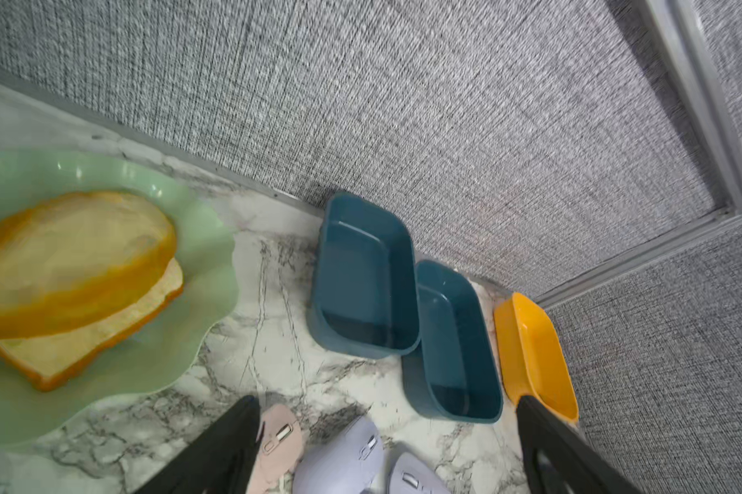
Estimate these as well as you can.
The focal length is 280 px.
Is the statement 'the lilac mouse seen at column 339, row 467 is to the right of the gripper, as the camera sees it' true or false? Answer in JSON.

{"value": "false"}

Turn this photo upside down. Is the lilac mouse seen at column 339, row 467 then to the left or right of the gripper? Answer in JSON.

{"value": "right"}

